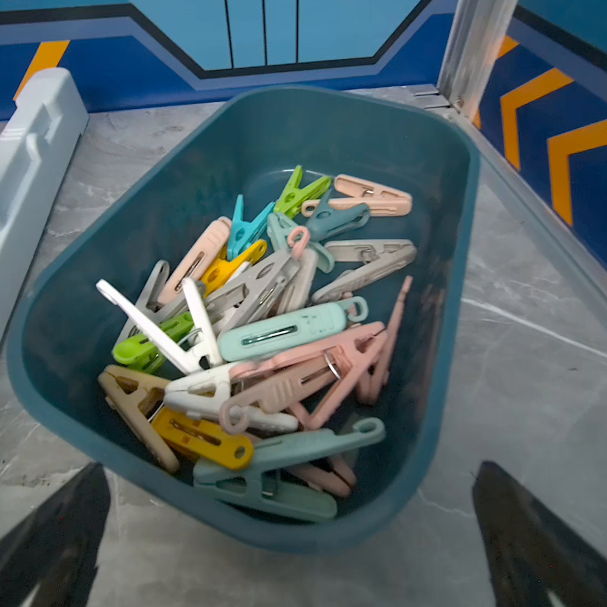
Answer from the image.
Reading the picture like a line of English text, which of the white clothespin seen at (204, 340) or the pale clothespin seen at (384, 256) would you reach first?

the white clothespin

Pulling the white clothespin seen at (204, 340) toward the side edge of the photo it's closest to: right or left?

left

